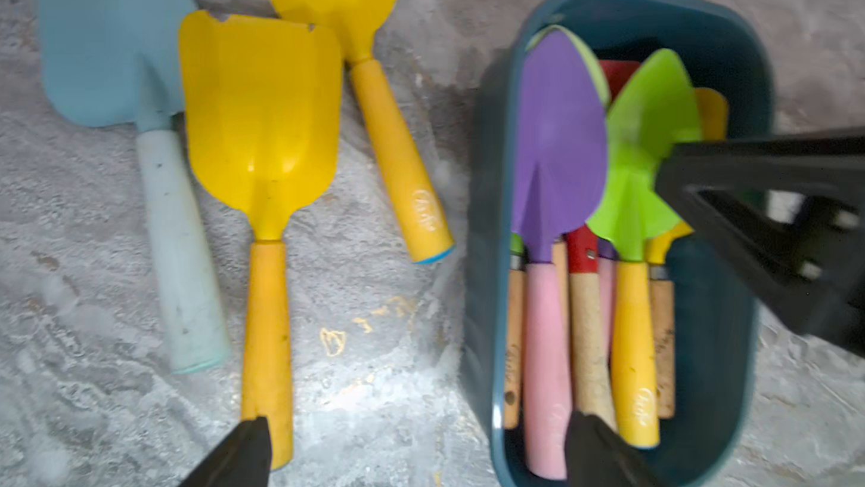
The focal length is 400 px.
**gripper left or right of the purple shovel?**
left

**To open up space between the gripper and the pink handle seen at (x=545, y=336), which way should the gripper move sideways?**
left

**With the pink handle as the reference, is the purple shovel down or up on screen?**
up

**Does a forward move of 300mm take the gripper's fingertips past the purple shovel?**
yes

